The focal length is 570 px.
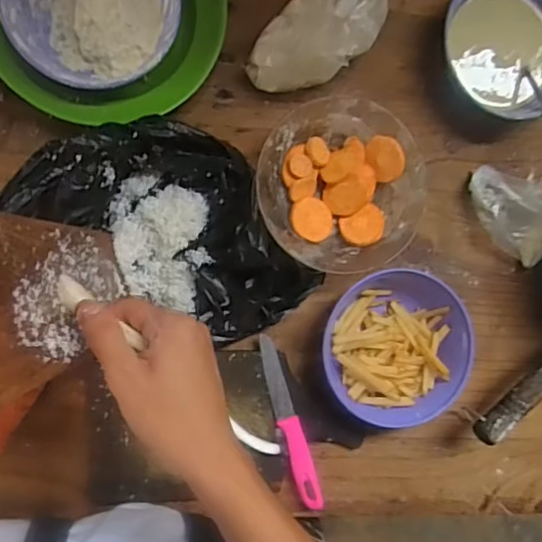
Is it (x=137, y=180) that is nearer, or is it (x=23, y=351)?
(x=23, y=351)

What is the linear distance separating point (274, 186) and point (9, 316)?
1.061ft

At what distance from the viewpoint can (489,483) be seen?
0.633 m

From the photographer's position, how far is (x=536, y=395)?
22.28 inches

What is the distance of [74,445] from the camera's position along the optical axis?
0.526 meters

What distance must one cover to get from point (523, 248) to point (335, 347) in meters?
0.248

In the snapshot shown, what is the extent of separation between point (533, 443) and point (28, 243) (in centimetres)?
58.7

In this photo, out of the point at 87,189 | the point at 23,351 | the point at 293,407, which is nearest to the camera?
the point at 23,351

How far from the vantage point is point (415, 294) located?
606mm

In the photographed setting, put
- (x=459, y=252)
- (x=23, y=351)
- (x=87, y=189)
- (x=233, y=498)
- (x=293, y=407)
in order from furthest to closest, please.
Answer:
(x=459, y=252) → (x=293, y=407) → (x=87, y=189) → (x=233, y=498) → (x=23, y=351)

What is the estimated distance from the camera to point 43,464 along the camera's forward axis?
1.684ft

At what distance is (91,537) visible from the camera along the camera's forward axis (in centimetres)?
43.6

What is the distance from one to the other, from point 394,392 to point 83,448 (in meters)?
0.305

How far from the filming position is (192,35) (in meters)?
0.556

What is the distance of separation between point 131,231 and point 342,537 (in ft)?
4.280

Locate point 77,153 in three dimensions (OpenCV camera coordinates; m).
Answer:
(-0.154, -0.093, 0.458)

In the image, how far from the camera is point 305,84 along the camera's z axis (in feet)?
1.875

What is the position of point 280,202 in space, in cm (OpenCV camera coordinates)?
(1.0, -6.7, 56.8)

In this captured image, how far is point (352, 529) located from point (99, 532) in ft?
4.173

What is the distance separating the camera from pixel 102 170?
19.53 inches

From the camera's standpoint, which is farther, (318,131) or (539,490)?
(539,490)

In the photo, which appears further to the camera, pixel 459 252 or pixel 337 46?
pixel 459 252

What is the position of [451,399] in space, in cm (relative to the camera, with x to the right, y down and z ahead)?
(17.7, 12.7, 56.4)
